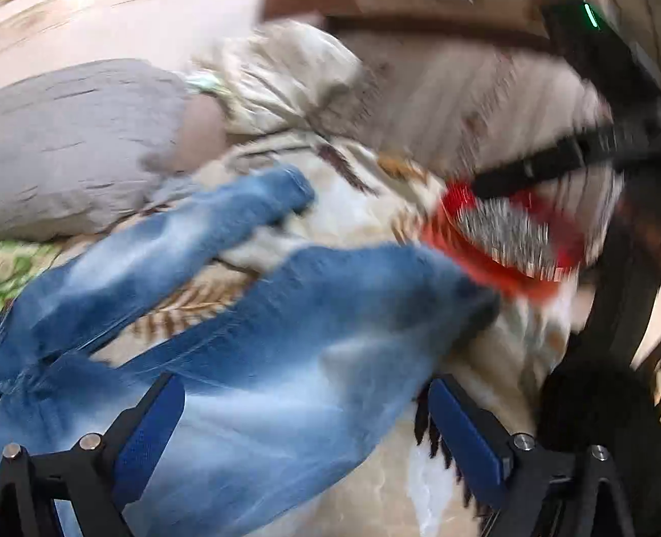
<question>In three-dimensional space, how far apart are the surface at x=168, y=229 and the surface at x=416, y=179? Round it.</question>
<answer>The distance of the surface at x=168, y=229 from the surface at x=416, y=179 is about 35 centimeters.</answer>
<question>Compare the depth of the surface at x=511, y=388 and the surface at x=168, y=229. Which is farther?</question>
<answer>Ranking the surface at x=511, y=388 and the surface at x=168, y=229 by depth, the farther comes out as the surface at x=168, y=229.</answer>
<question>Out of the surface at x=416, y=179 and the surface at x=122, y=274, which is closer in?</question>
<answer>Of the surface at x=416, y=179 and the surface at x=122, y=274, the camera is closer to the surface at x=122, y=274.</answer>
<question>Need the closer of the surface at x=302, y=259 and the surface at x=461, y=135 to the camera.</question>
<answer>The surface at x=302, y=259 and the surface at x=461, y=135 differ in depth, and the closer of them is the surface at x=302, y=259.</answer>
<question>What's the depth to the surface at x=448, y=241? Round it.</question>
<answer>The camera is separated from the surface at x=448, y=241 by 36 centimeters.</answer>
